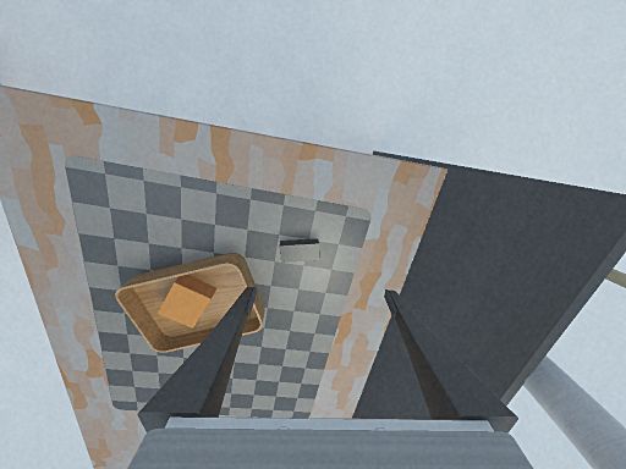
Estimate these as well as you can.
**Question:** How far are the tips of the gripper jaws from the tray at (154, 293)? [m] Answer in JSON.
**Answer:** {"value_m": 0.372}

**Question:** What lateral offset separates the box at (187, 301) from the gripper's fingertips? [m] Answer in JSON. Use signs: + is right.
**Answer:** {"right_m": -0.209}

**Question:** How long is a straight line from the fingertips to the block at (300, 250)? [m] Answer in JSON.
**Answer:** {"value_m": 0.202}

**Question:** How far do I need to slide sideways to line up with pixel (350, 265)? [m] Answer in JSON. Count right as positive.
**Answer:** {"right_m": 0.061}

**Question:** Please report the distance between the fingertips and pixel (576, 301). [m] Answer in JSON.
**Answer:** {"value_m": 0.360}

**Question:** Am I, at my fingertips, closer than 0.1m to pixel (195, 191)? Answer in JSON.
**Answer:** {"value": false}

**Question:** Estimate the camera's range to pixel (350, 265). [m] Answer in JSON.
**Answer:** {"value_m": 0.407}

